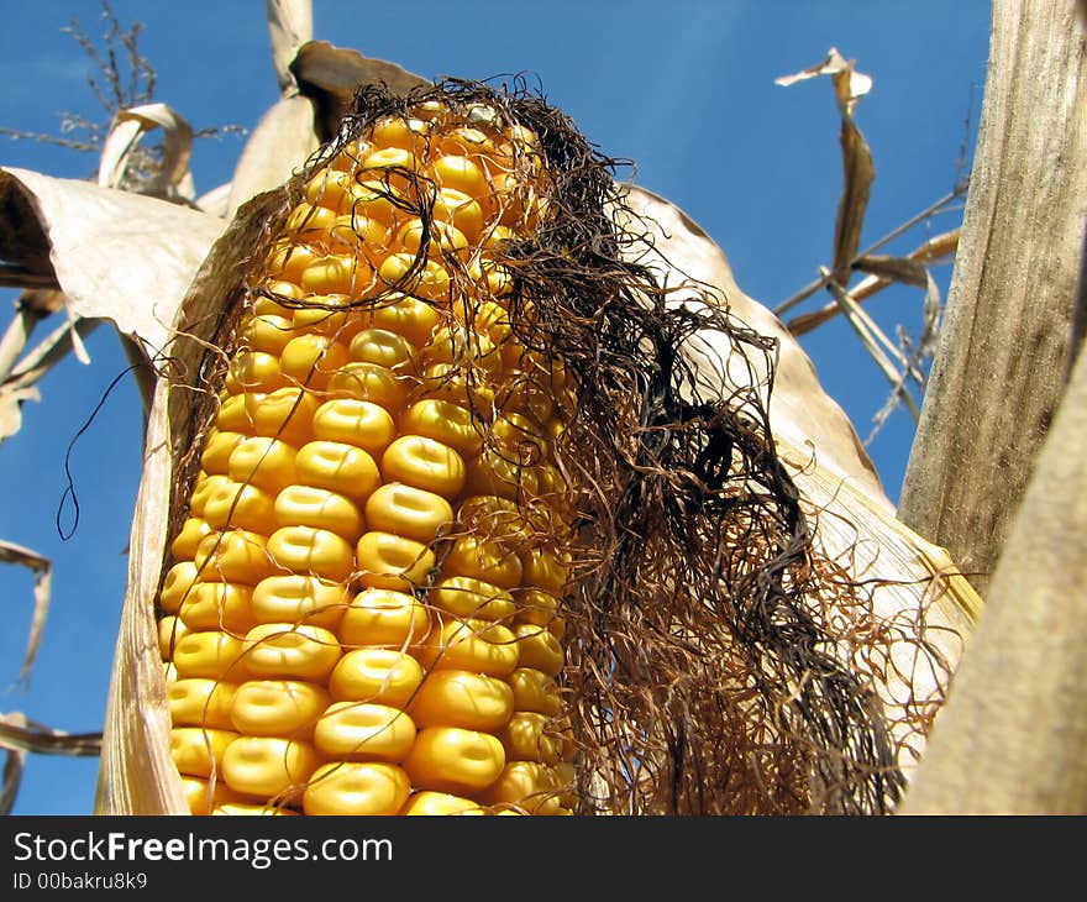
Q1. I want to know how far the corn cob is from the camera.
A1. About 19.0 centimeters.

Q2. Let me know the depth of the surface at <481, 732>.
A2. About 18.4 centimeters.

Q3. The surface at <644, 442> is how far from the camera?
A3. About 19.8 centimeters.

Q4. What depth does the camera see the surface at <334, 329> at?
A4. About 20.3 centimeters.

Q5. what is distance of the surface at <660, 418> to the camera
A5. About 20.0 centimeters.

